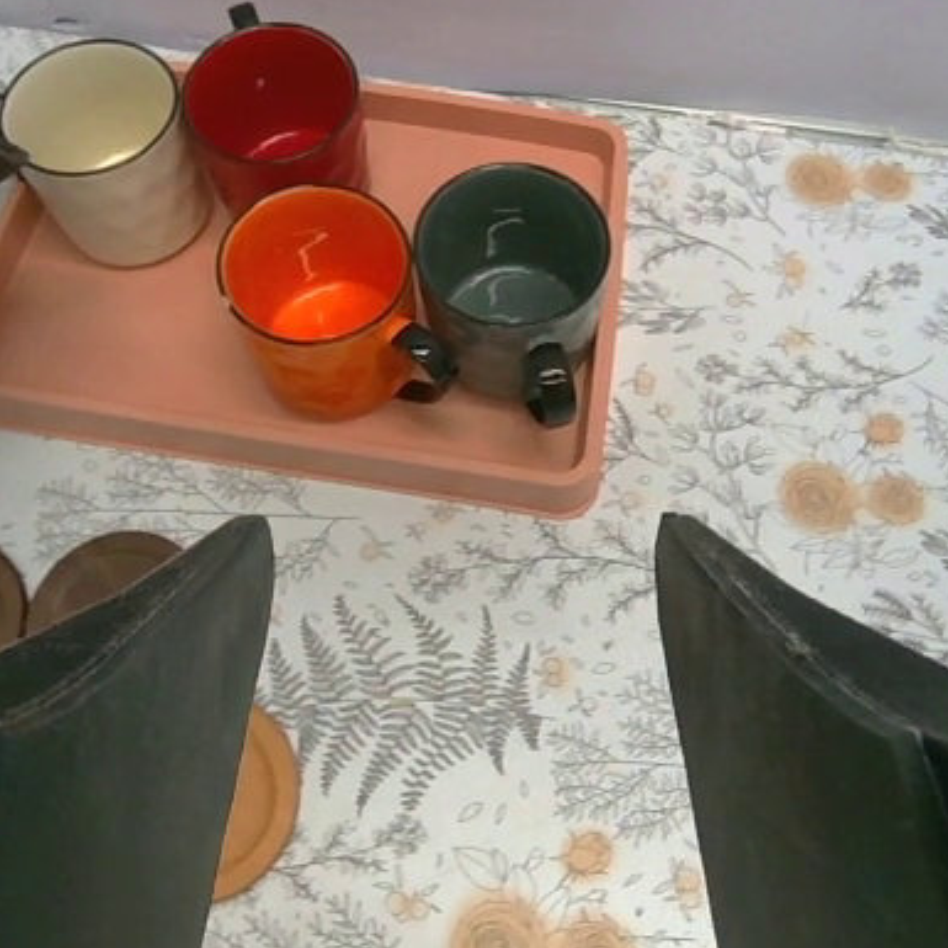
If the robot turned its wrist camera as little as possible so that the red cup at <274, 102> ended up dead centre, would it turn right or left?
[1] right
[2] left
[2] left

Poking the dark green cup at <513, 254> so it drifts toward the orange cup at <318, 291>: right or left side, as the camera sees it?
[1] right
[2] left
[1] right

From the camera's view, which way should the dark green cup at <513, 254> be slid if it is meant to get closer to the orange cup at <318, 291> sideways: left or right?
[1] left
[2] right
[1] left

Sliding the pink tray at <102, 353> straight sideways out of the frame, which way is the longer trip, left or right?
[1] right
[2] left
[1] right

